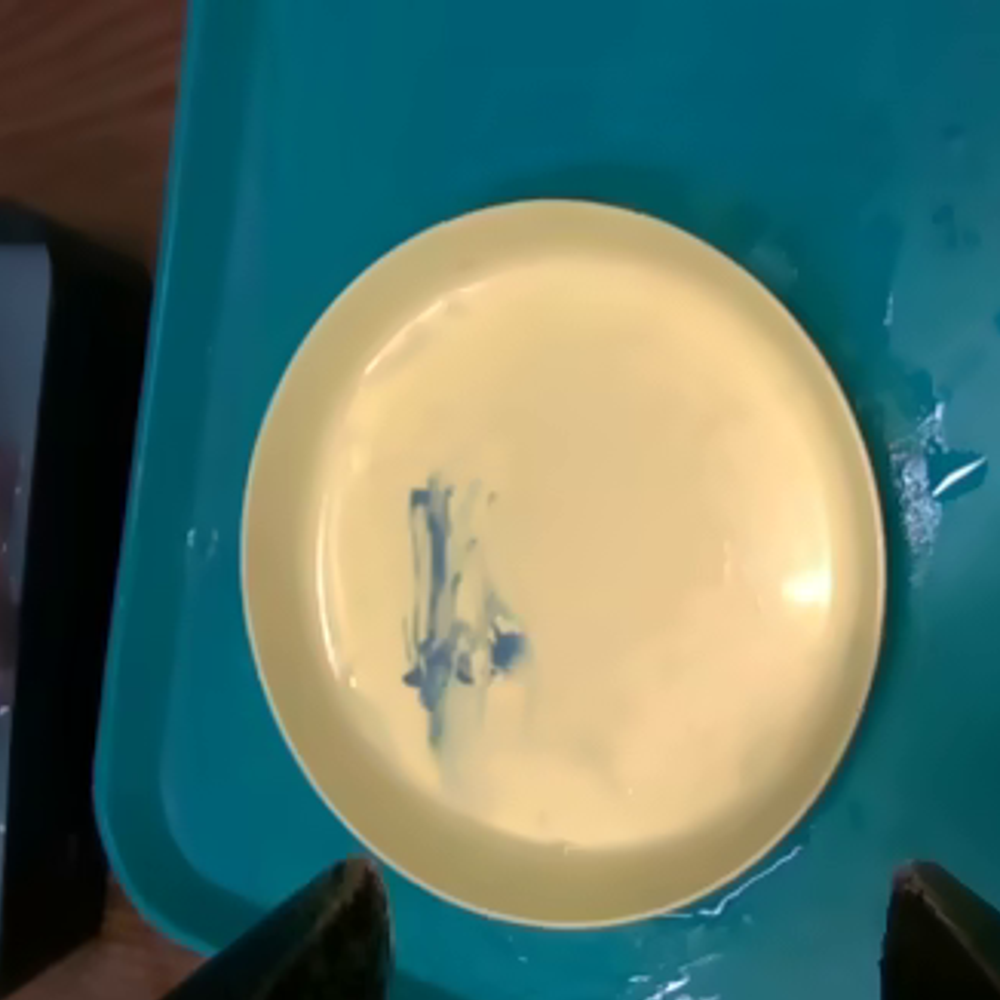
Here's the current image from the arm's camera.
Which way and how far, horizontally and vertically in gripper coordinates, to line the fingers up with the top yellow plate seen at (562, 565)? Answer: Left: 2.0 cm, down: 4.5 cm.
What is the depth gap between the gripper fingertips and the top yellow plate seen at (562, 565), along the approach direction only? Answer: 17.2 cm.
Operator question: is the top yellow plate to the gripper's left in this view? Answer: Yes.
